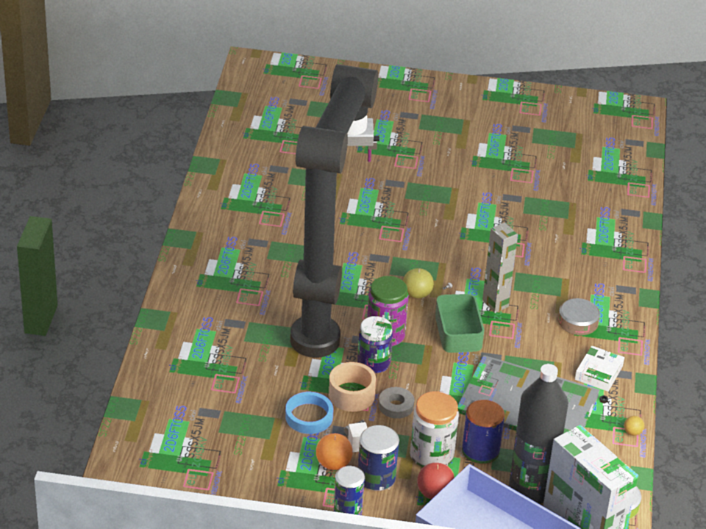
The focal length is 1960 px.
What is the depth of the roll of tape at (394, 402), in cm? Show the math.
True size ≈ 6.9 cm
Edge pixels: (379, 402), (413, 402)
Size in the image = 413 - 379 = 34 px
Distance from the camera = focal length × true size / size in the image = 1960 × 6.9 / 34 = 397.8 cm
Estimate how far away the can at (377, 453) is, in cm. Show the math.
True size ≈ 12.5 cm
Edge pixels: (375, 490), (380, 426)
Size in the image = √((380 - 375)² + (490 - 426)²) = 64 px
Distance from the camera = focal length × true size / size in the image = 1960 × 12.5 / 64 = 382.8 cm
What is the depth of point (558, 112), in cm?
470.6
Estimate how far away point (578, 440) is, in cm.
359.4
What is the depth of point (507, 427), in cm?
388.1
